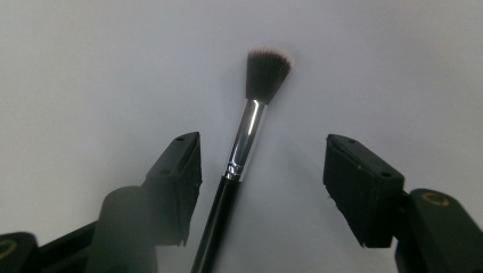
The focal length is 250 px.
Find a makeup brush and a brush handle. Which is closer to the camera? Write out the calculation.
Makeup brush: pixel (269, 65), depth ≈ 12.2 cm
Brush handle: pixel (223, 203), depth ≈ 14.2 cm
Depths: 12.2 < 14.2
Closer to the camera: makeup brush
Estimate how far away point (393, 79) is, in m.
0.142
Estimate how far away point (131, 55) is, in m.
0.160
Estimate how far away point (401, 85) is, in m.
0.141
